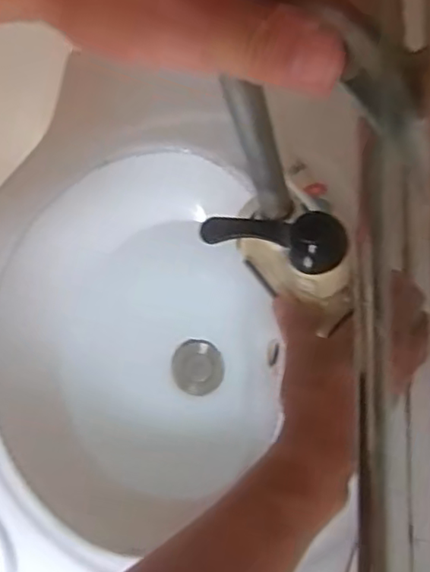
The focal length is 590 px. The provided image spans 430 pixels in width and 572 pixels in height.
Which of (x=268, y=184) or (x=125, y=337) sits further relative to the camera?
(x=125, y=337)

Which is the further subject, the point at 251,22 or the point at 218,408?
the point at 218,408

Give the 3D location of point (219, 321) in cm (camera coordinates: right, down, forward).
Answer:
(0.5, 4.2, 68.3)

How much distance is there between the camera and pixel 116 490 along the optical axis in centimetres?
59.8

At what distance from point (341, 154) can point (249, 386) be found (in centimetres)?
26.3

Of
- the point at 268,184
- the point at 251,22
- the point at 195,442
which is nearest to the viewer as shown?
the point at 251,22

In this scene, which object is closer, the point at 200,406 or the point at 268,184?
the point at 268,184

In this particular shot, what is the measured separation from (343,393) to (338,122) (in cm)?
32.1

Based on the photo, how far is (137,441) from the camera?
0.633 m

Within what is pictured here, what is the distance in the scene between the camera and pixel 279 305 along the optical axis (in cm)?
45.7

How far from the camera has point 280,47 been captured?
210 mm

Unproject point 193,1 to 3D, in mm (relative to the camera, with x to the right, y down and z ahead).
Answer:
(-7, -93, 213)

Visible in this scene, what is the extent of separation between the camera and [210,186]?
0.654m

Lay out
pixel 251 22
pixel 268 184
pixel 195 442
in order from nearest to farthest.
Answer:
pixel 251 22, pixel 268 184, pixel 195 442

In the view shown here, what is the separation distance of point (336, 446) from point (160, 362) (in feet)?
1.156

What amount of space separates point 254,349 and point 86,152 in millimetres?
278

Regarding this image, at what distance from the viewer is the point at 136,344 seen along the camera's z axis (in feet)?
2.213

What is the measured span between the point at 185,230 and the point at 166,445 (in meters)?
0.240

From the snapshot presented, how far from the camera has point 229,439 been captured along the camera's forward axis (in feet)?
2.108

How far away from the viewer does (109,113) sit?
2.096 feet

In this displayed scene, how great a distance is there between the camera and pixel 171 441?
63.8cm

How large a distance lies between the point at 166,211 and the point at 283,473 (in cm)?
39.3

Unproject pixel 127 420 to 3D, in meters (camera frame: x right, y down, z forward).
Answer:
(-0.097, 0.150, 0.643)
